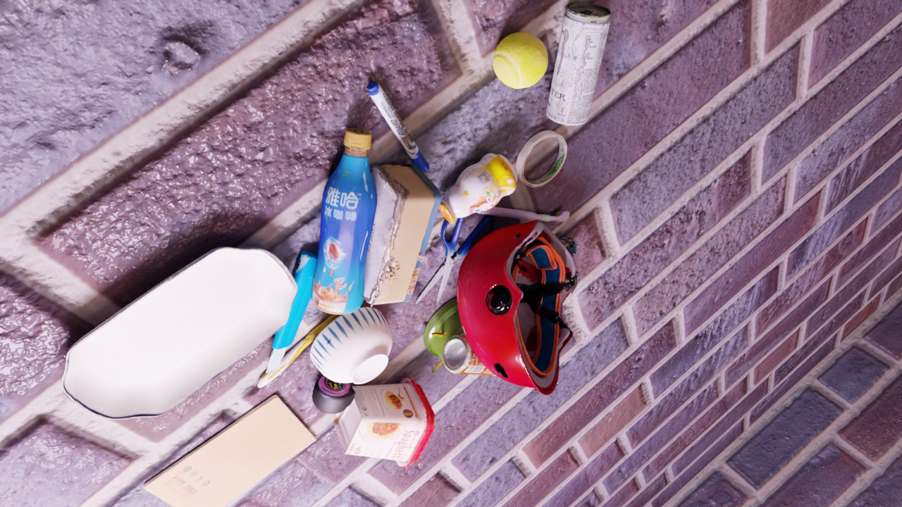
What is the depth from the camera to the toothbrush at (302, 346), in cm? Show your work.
Edge pixels: (257, 385), (338, 315)
Actual span parallel to the image plane ~ 14.6 cm
Apparent span = sqrt((338 - 257)**2 + (385 - 315)**2) = 107 px
Focal length ~ 650 px
Depth = focal length * actual span / apparent span = 650 * 14.6 / 107 = 88.7 cm
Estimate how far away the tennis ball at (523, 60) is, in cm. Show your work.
Edge pixels: (520, 31), (520, 89)
Actual span parallel to the image plane ~ 6.9 cm
Apparent span = 89 - 31 = 58 px
Depth = focal length * actual span / apparent span = 650 * 6.9 / 58 = 77.3 cm
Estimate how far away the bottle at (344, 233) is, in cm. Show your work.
Edge pixels: (361, 129), (334, 314)
Actual span parallel to the image plane ~ 22.1 cm
Apparent span = sqrt((361 - 334)**2 + (314 - 129)**2) = 187 px
Depth = focal length * actual span / apparent span = 650 * 22.1 / 187 = 76.8 cm
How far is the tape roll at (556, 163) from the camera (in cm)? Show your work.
Edge pixels: (541, 131), (541, 186)
Actual span parallel to the image plane ~ 8.0 cm
Apparent span = 186 - 131 = 55 px
Depth = focal length * actual span / apparent span = 650 * 8.0 / 55 = 94.5 cm
